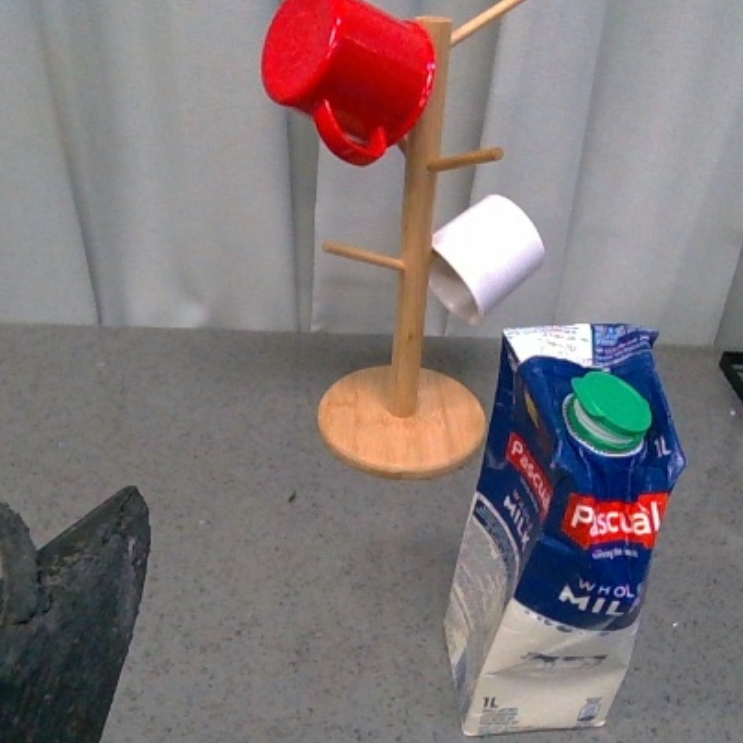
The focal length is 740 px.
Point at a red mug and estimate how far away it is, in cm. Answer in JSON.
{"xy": [352, 65], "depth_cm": 37.3}
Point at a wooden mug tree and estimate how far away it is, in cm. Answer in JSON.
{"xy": [401, 420], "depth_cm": 56.2}
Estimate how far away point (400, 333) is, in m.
0.526
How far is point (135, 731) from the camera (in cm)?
35.6
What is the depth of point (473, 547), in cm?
37.1
